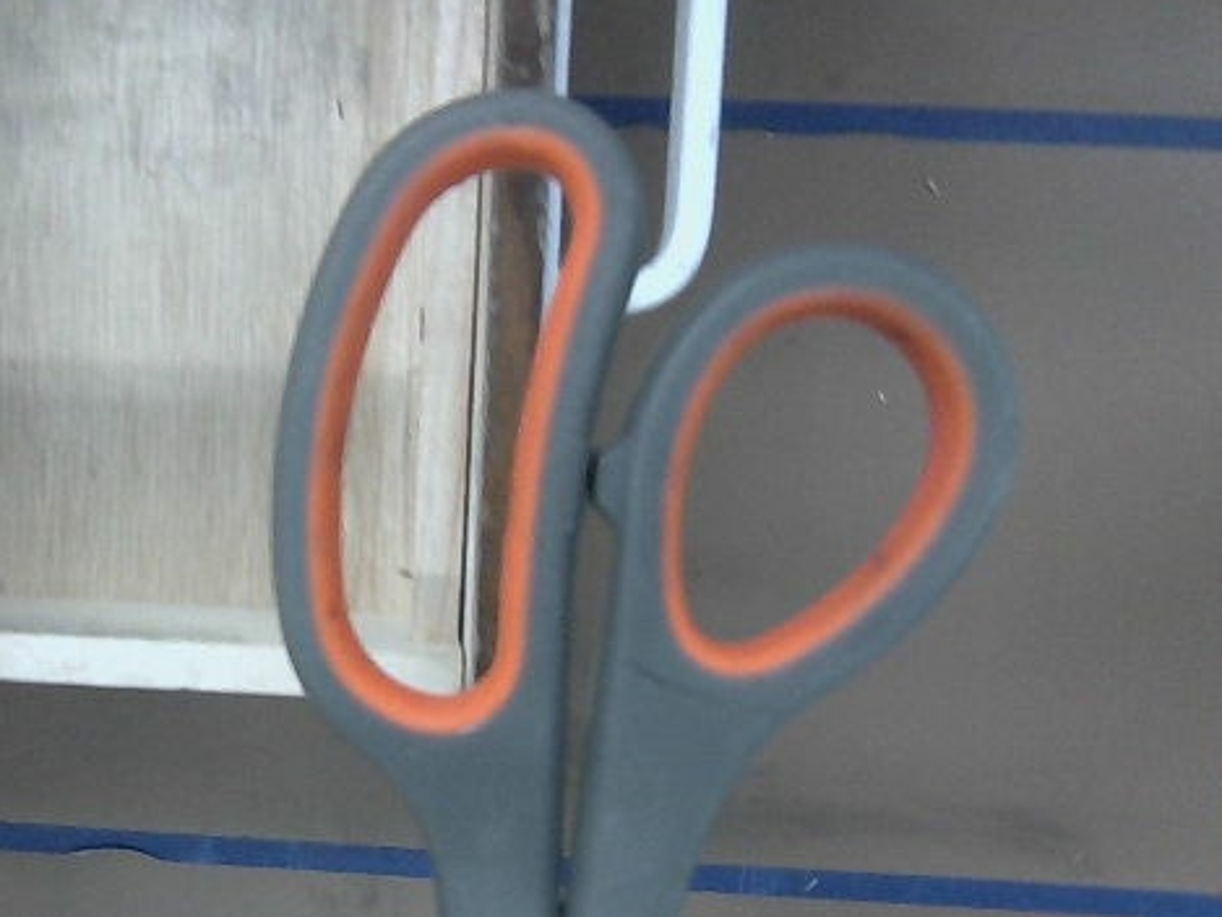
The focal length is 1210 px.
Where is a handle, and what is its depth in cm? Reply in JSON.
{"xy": [470, 754], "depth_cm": 14.3}
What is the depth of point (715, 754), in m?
0.14
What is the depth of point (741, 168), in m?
0.38
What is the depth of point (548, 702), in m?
0.14
